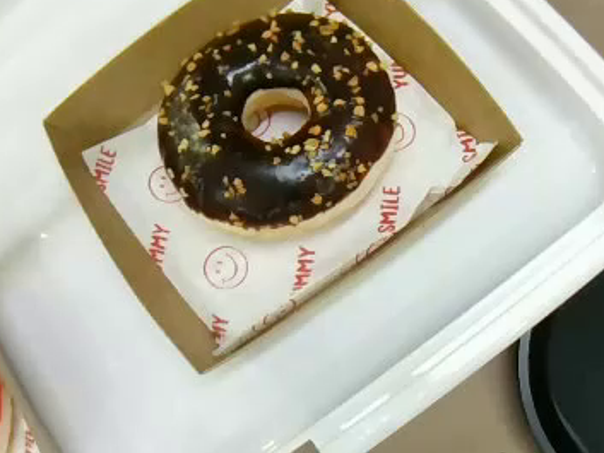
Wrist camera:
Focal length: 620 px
Prompt: What's the distance between point (x=177, y=127) and the crumb-topped donut @ (x=278, y=123)? Use millimeters.
Response: ~40 mm.

Prompt: What's the camera depth reading for point (x=67, y=151)? Use millimeters.
Response: ~247 mm.

Prompt: In this image, is the crumb-topped donut @ (x=278, y=123) over 100 mm away from the camera? True or false?
Response: True.

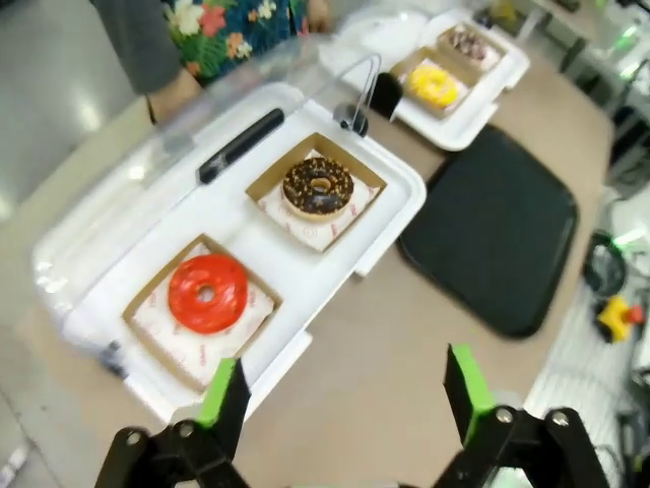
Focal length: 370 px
Prompt: What's the distance between point (x=606, y=345) and the red donut @ (x=207, y=293)? Use millimeters.
Response: ~832 mm.

Prompt: What's the camera depth reading for point (x=328, y=356)? Use millimeters.
Response: ~423 mm.

Prompt: In this image, is the red donut @ (x=207, y=293) over 700 mm away from the camera? True or false?
Response: False.

